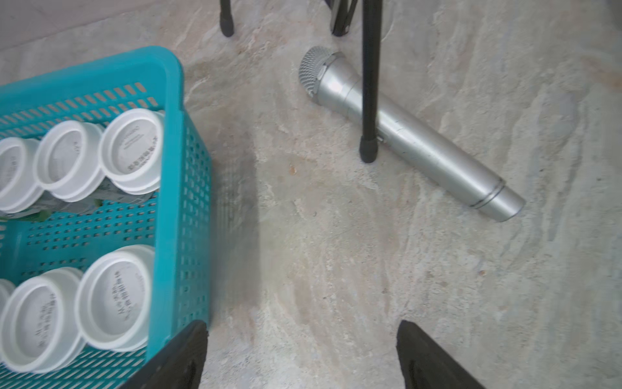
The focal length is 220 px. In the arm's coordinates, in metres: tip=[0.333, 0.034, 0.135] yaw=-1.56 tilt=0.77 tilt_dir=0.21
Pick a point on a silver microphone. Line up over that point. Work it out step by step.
Silver microphone: pixel (404, 135)
Going straight down, the gripper lands at: (326, 299)
Offset right in the picture ≈ 0.076 m
Offset up in the picture ≈ 0.135 m
Picture right, in the arm's axes = (cos(yaw), sin(yaw)) = (cos(-1.56), sin(-1.56)) = (0.011, -1.000)
Picture up, in the arm's axes = (-sin(yaw), cos(yaw)) = (1.000, 0.011)
Move = offset right × picture right + offset up × picture up = 0.076 × (0.011, -1.000) + 0.135 × (1.000, 0.011) = (0.136, -0.075) m
Target = tip + move = (0.333, 0.034) + (0.136, -0.075) = (0.469, -0.041) m
Distance to move = √(0.136² + (-0.075)²) = 0.155 m
Lined up already (within 0.02 m)? 0.155 ≥ 0.02, so no
